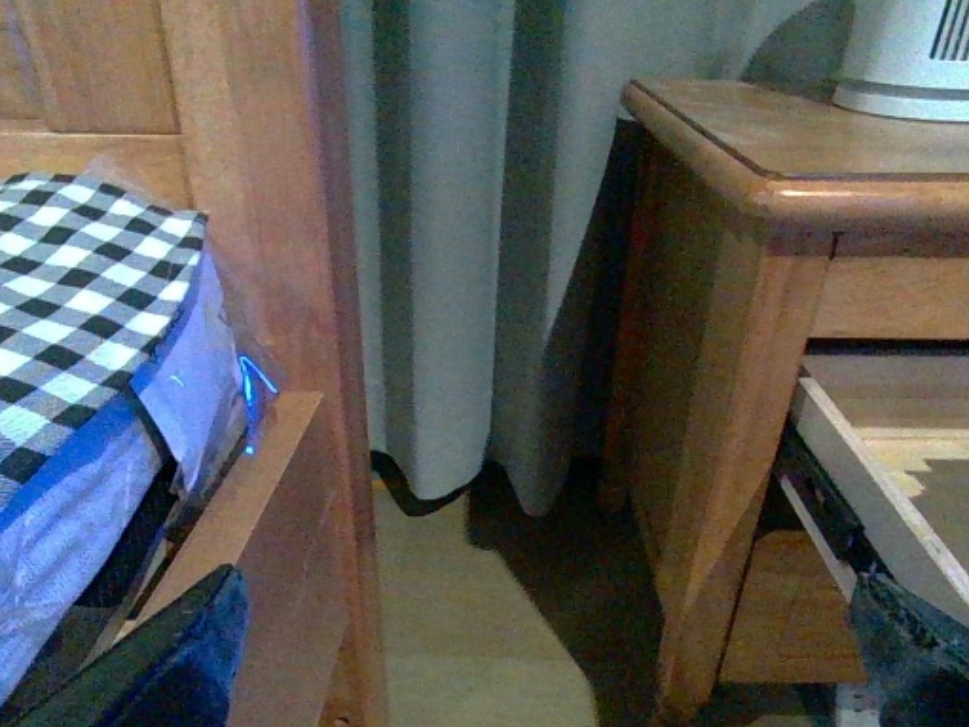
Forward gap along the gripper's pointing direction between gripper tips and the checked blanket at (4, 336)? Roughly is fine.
around 6 inches
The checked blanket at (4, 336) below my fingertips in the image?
no
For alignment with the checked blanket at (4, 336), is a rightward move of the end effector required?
no
